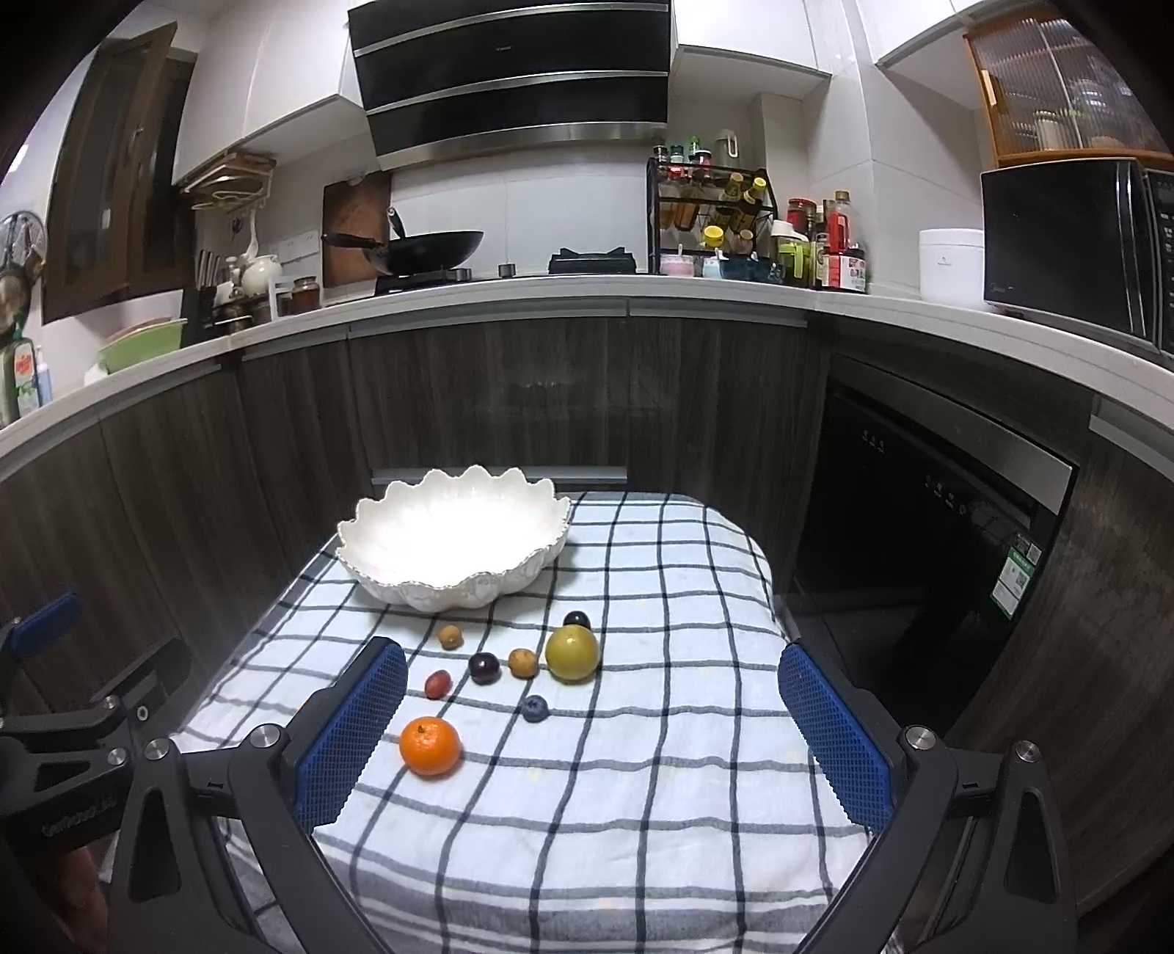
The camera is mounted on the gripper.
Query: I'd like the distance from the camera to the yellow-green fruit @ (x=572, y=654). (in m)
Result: 0.363
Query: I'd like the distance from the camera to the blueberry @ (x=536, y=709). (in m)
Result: 0.332
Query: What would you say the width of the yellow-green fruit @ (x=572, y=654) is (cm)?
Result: 4.7
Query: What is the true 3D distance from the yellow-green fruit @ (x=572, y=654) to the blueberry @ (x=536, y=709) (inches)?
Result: 2.2
